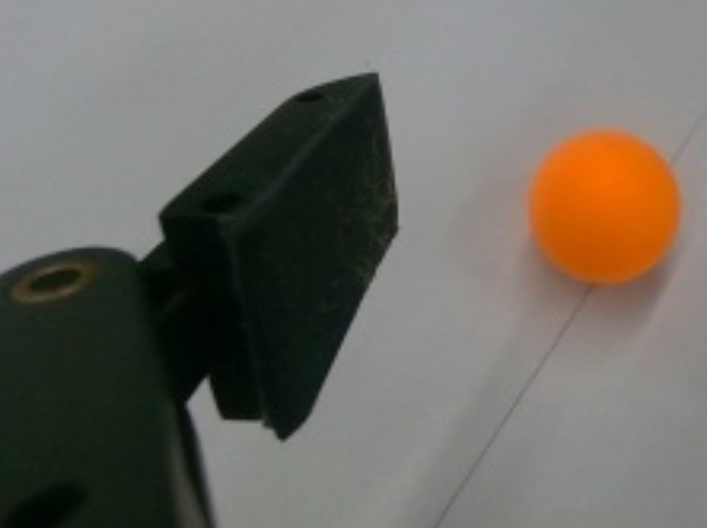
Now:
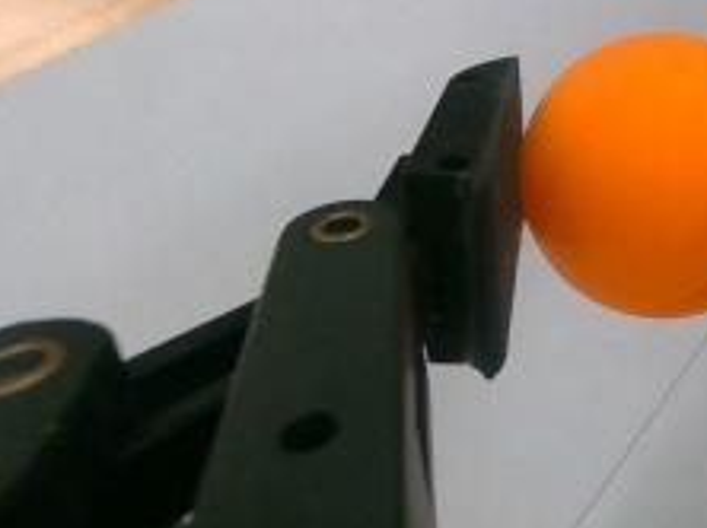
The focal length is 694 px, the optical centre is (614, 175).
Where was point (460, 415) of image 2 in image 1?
hidden
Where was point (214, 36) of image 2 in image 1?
out of view
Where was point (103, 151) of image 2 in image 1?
out of view
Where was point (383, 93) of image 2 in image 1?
out of view
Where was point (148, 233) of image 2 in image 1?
out of view
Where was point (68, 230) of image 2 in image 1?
out of view
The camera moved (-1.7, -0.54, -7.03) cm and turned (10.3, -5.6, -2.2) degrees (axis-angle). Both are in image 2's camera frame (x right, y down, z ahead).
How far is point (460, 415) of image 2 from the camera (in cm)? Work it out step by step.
Same point in image 1: hidden, so can't triangulate
Estimated depth ≈ 23.4 cm
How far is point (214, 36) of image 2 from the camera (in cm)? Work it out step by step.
Same point in image 1: out of view, so can't triangulate
Estimated depth ≈ 32.6 cm
